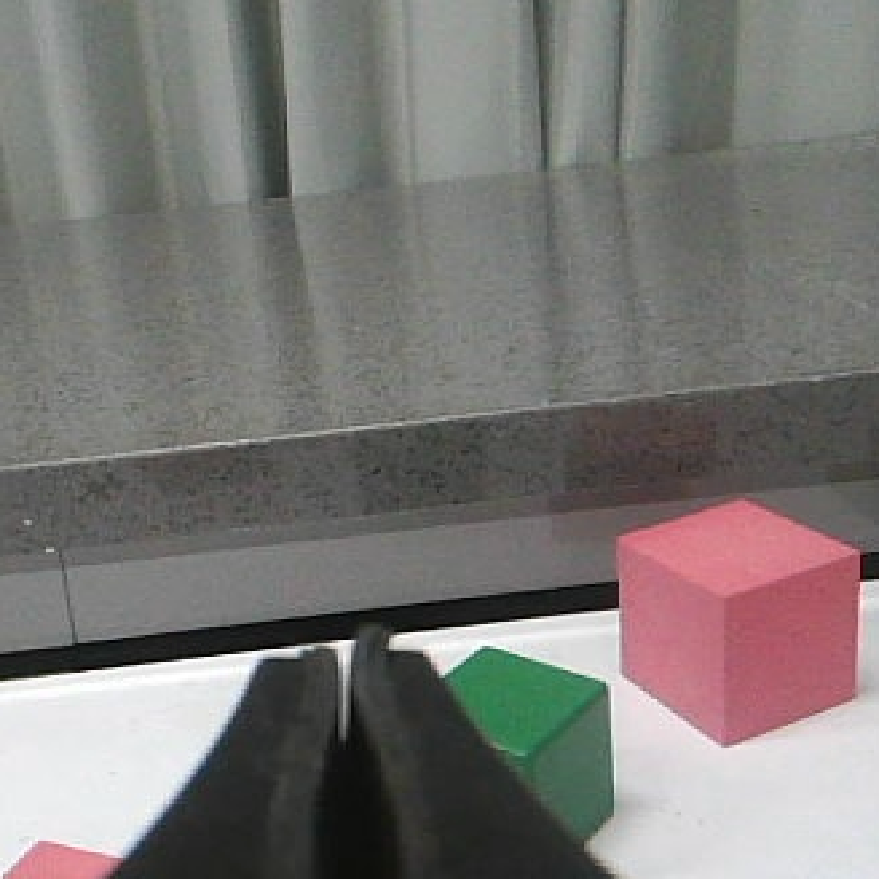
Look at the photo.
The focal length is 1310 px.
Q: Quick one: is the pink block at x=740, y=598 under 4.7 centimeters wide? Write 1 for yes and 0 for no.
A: 0
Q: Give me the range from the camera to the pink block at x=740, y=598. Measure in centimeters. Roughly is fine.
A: 45
